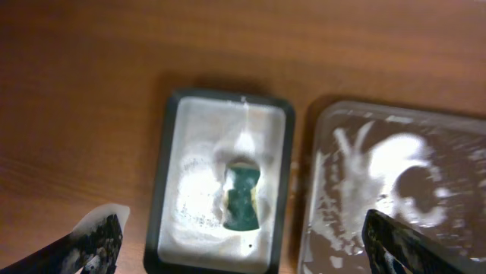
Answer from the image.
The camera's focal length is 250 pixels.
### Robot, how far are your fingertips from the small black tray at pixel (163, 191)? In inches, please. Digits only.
12.1

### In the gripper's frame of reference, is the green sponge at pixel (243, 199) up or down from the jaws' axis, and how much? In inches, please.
6.3 down

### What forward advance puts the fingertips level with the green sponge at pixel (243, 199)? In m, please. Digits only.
0.203

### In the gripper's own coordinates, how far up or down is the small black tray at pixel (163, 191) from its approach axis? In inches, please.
6.5 down

